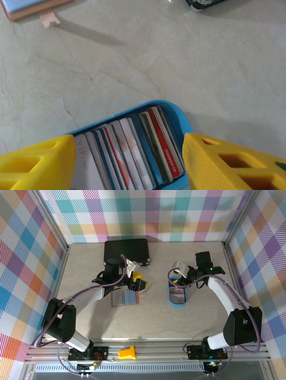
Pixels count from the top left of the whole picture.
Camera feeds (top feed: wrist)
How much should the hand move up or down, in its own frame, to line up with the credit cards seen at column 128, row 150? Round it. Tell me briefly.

Looks like 0.11 meters down.

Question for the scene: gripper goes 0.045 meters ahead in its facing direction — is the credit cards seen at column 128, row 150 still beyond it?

Yes.

